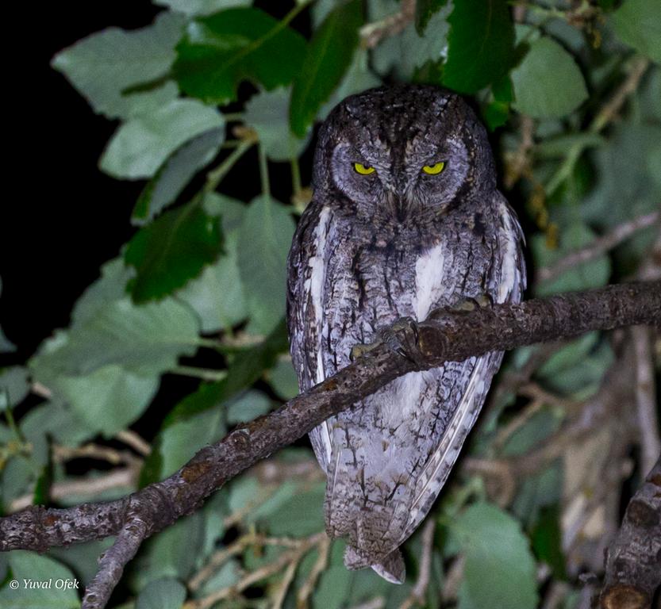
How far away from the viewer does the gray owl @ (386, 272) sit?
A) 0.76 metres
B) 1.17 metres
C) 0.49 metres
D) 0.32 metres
C
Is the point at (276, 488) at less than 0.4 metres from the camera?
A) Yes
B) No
B
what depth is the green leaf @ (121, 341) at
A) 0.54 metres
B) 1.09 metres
A
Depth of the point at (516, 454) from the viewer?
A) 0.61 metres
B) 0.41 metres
A
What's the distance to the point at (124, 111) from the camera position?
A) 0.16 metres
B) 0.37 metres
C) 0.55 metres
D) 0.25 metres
C
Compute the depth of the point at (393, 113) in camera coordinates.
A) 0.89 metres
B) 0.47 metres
B
